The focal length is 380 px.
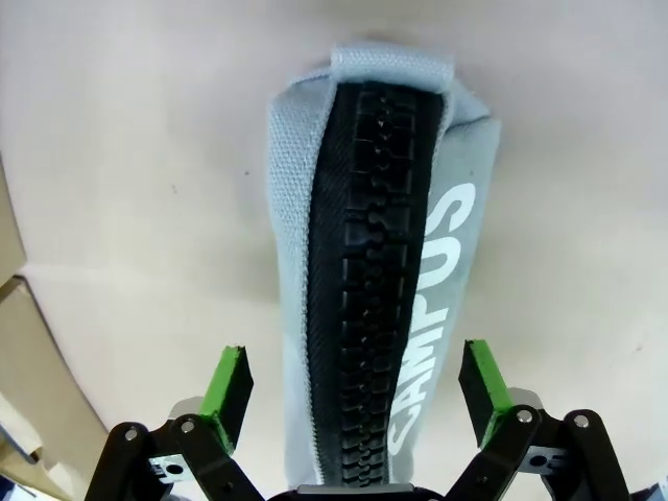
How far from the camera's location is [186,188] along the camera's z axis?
0.540 ft

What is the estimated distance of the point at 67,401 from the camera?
23.8 centimetres

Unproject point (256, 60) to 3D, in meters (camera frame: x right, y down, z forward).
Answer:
(-0.031, -0.079, 0.135)

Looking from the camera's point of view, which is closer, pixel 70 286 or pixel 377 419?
pixel 377 419

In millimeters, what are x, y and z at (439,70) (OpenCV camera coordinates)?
(24, -44, 79)

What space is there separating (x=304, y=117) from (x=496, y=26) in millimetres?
97

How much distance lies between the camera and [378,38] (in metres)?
0.127

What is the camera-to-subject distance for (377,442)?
0.107 m

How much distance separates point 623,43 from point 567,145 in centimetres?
5.9

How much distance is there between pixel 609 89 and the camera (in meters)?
0.124

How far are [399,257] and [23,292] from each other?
257 millimetres

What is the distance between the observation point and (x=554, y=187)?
0.150 metres

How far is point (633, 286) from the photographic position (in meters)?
0.172

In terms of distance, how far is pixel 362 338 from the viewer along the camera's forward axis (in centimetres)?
9.1

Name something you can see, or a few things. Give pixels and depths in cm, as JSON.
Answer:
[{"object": "pencil case", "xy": [365, 260], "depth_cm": 8.5}]

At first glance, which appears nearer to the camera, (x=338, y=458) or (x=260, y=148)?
(x=338, y=458)

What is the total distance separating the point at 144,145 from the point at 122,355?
0.151 m
